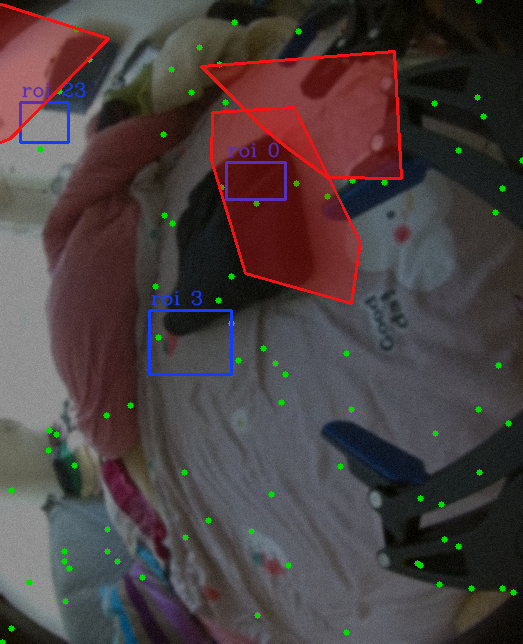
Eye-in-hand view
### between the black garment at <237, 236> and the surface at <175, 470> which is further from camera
the surface at <175, 470>

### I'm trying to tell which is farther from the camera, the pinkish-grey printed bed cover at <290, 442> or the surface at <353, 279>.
the pinkish-grey printed bed cover at <290, 442>

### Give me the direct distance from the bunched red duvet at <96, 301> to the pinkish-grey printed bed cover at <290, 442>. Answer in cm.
approximately 51.2cm

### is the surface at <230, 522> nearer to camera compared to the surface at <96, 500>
yes

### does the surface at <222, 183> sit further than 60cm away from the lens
no

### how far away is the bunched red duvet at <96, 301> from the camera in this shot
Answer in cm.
approximately 48.9cm

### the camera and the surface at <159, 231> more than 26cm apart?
yes

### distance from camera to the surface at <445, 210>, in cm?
approximately 12.9cm

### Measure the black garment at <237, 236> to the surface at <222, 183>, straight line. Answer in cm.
approximately 10.0cm

